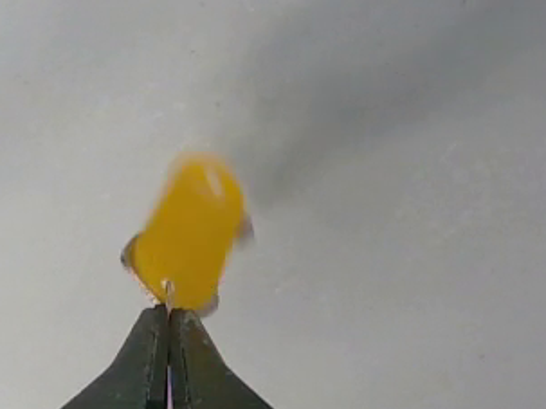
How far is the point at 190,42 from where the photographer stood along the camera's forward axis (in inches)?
7.68

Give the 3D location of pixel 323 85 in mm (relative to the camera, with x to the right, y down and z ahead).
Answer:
(13, -32, 196)

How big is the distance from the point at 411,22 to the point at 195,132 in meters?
0.064

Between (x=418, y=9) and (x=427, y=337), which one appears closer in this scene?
(x=418, y=9)

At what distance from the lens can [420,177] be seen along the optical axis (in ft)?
0.659

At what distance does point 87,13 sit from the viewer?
195mm

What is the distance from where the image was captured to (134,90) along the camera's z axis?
20.1 cm

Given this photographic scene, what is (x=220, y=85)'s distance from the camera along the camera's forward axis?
0.198m

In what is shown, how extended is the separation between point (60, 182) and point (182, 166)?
0.130ft

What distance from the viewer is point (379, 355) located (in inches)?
8.64

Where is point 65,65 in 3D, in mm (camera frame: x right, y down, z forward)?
(-60, -40, 200)

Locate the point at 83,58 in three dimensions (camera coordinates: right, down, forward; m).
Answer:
(-0.054, -0.042, 0.199)

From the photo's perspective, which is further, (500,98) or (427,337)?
(427,337)

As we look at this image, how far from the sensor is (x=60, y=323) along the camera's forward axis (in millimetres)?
228

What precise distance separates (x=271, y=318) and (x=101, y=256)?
5.6 centimetres

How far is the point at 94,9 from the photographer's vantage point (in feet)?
0.638

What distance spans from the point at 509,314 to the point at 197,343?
0.403 ft

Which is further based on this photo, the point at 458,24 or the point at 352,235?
the point at 352,235

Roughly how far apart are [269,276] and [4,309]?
91mm

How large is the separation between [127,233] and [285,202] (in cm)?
5.0

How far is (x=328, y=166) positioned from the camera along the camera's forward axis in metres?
0.202
